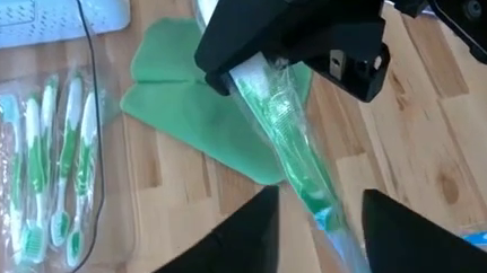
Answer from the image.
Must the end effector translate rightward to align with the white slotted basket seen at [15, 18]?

No.

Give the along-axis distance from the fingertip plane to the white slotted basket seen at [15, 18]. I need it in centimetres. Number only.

28.8

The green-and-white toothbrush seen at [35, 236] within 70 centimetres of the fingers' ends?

Yes.

